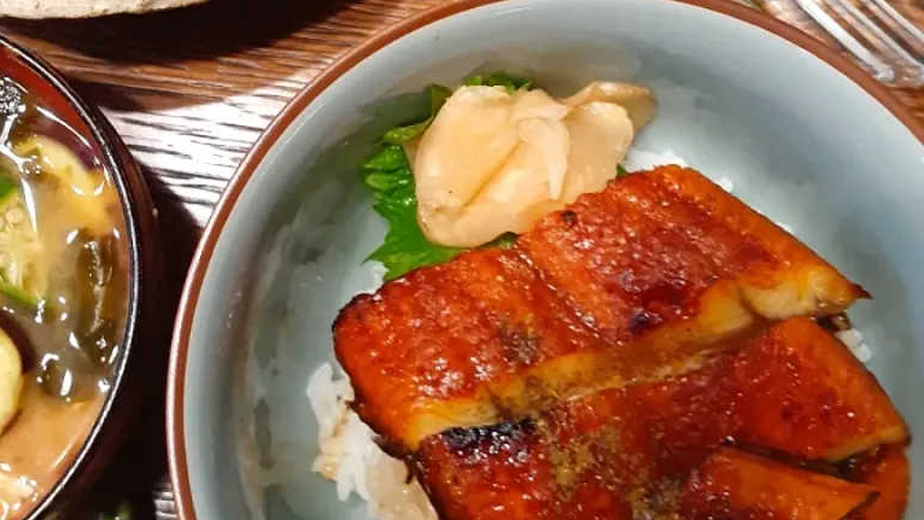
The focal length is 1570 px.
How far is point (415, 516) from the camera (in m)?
0.351
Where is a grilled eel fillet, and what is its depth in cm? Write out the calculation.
Position in the image: (577, 307)
Opposite edges: (349, 375), (797, 241)
Size in pixels = sqrt((797 - 349)^2 + (375 - 241)^2) = 468 px
Real size ≈ 9.6 cm
Distance = focal length * real size / size in pixels = 1570 * 9.6 / 468 = 32.2 cm
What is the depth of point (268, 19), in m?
0.396
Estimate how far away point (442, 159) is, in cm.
34.4
